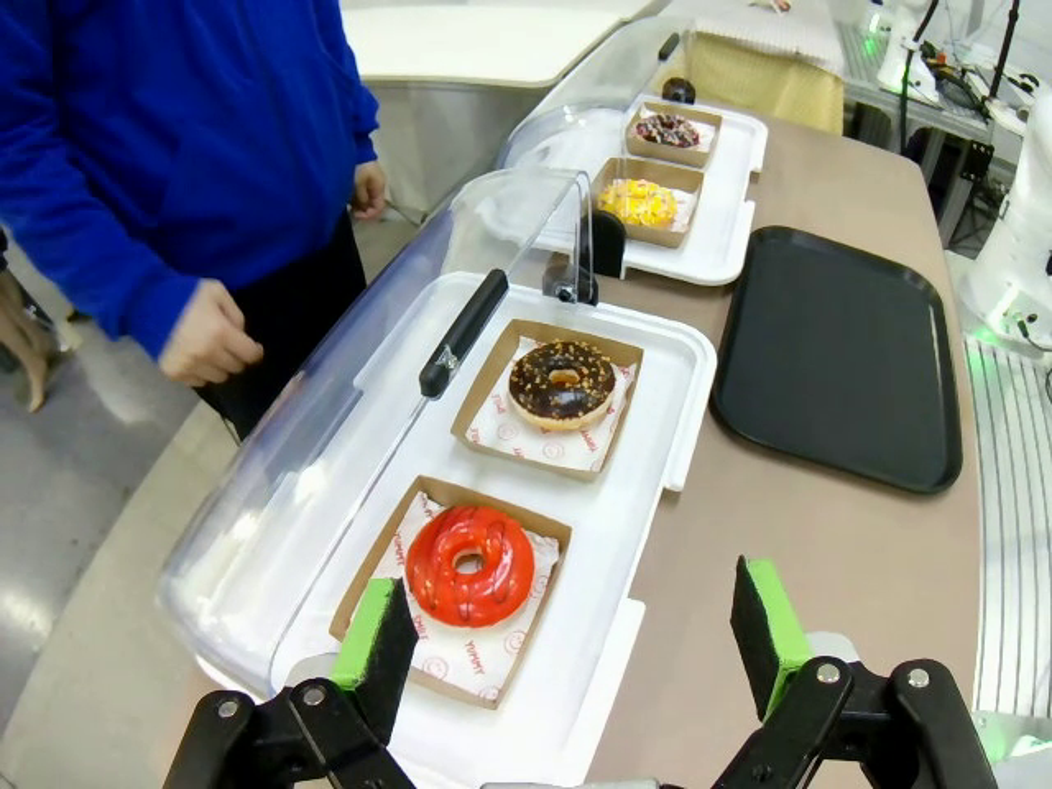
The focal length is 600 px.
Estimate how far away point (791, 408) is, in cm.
52.4
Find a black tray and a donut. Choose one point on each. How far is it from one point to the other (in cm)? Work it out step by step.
Black tray: pixel (834, 377), depth ≈ 54.7 cm
Donut: pixel (480, 599), depth ≈ 38.9 cm
Difference in the image plane ≈ 37.7 cm
Depth difference = 54.7 − 38.9 = 15.8 cm
Distance = √(difference in the image plane² + depth difference²) = √(37.7² + 15.8²) = 40.9 cm
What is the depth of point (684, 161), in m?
0.780
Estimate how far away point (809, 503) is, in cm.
46.2
